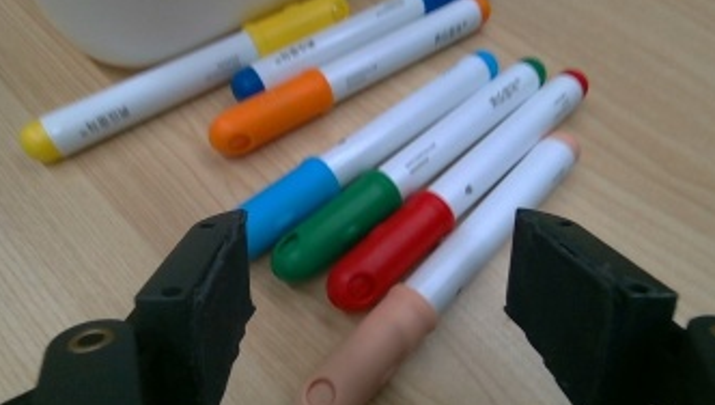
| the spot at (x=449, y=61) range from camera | 21 cm |
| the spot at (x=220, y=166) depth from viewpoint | 17 cm |
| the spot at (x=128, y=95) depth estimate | 17 cm |
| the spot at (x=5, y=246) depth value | 15 cm |
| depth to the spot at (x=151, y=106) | 17 cm |
